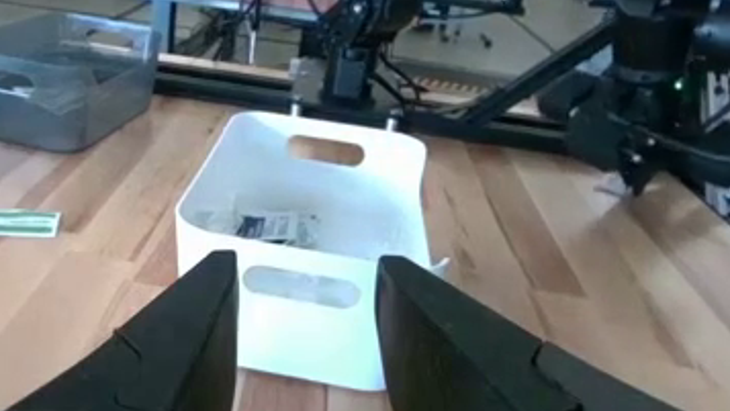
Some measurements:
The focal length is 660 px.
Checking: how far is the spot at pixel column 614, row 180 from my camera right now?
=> 724 millimetres
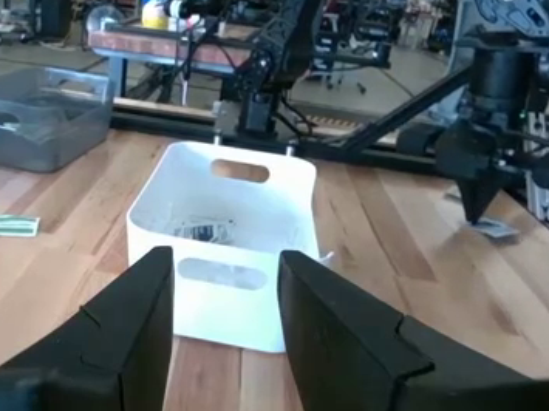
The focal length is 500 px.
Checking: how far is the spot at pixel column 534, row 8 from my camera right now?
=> 503 millimetres
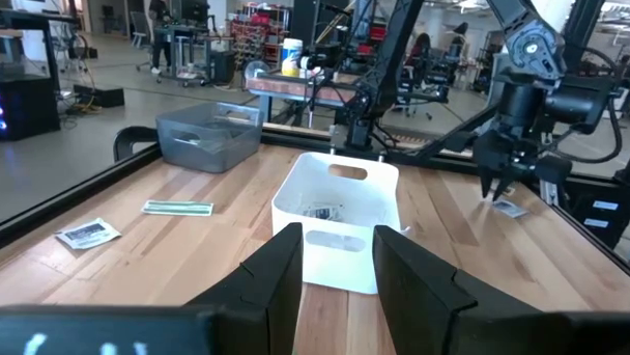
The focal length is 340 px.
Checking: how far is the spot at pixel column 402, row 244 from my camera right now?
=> 89 millimetres
